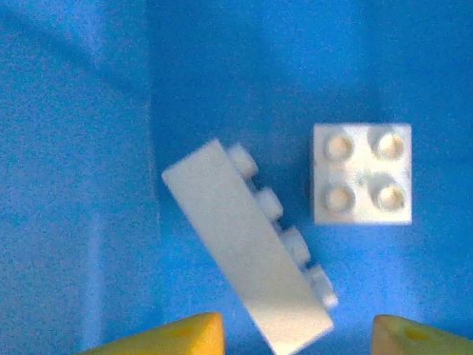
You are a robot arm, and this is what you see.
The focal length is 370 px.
Suppose a gust pushed the square white brick near x=361, y=173 rightward in the camera's view. Would that bring it nearer to the long white brick near x=249, y=251 side to side?

no

Should a planner that only sees the left half of the picture be able to grasp the square white brick near x=361, y=173?

no

